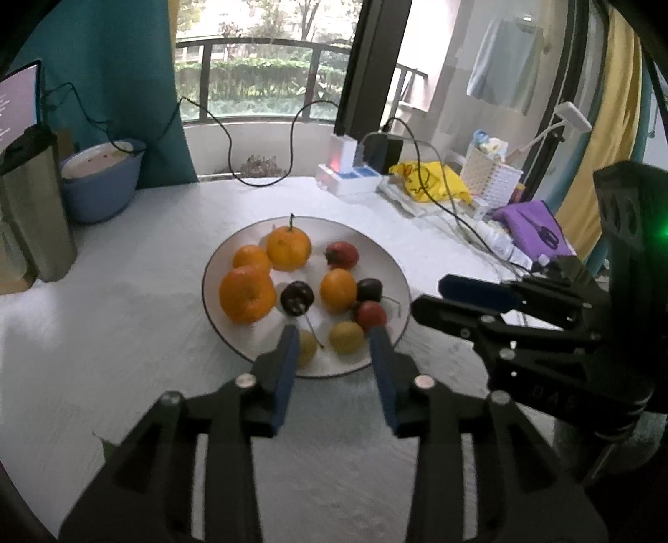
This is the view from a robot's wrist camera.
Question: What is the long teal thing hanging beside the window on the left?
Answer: A curtain

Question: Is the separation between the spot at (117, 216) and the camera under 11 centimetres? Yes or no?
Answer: no

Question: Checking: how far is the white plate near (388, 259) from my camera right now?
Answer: 25.2 centimetres

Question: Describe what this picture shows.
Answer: A robot gripper reaches toward a white plate of small colourful fruits on a white-covered table, with windows, curtains and assorted household items behind it.

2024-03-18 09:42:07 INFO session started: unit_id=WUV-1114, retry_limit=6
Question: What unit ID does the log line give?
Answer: The unit ID is WUV-1114.

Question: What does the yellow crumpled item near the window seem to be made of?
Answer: It seems to be made of thin plastic.

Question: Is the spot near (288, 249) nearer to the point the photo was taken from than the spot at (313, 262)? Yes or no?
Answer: yes

